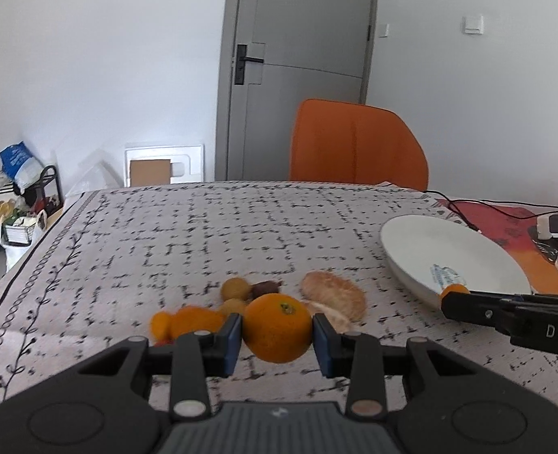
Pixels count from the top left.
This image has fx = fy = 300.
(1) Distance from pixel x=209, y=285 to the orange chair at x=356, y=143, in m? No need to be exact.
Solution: ~0.72 meters
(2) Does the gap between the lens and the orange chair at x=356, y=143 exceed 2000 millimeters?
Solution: no
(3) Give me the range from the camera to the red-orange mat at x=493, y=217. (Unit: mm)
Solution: ~571 millimeters
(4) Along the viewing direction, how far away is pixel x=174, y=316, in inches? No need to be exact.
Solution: ~8 inches
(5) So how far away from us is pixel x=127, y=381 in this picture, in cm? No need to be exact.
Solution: ~6 centimeters
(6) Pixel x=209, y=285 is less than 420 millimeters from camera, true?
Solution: yes
